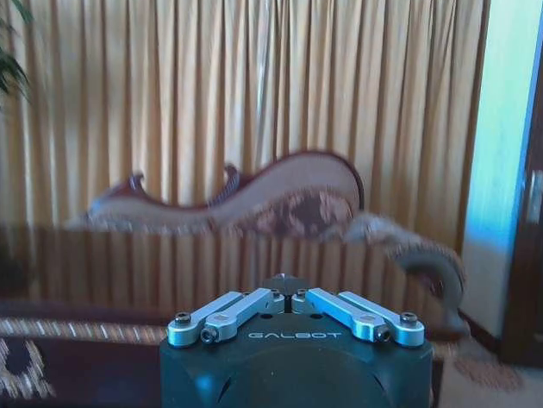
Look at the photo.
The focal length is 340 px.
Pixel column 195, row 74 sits 2.5 metres from the camera.
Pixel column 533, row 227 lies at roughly 1.6 metres from the camera.
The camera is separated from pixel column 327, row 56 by 2.5 metres.
